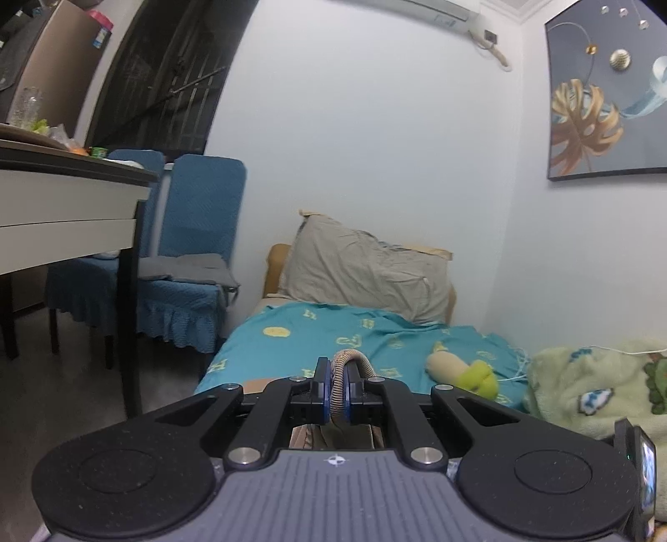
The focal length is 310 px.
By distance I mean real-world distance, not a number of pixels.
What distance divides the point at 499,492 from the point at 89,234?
27.17 inches

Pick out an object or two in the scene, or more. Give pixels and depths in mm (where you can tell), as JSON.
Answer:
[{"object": "desk", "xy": [71, 196]}, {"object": "grey pillow", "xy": [367, 271], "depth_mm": 1171}, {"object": "tan garment", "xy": [337, 392]}, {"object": "bed", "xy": [334, 334], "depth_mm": 871}]

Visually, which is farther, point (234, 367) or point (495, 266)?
point (495, 266)

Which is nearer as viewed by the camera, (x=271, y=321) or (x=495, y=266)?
(x=271, y=321)

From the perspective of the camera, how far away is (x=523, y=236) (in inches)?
49.90

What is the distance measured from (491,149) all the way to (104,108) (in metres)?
2.232

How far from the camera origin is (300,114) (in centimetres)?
125.4

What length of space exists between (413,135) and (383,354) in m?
1.049

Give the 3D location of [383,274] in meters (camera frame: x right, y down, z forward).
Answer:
(0.178, -0.062, 1.182)

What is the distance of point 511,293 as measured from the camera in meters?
1.307

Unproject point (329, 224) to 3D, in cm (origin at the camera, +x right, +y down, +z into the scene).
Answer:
(-3.0, -26.4, 121.7)

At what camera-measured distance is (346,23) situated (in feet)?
3.788

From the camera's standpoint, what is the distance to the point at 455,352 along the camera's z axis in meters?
0.953

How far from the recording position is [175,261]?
3.725ft

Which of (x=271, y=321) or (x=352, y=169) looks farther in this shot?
(x=352, y=169)

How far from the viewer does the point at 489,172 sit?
134.5cm

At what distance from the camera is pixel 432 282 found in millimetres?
1227

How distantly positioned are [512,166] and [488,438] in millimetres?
1695
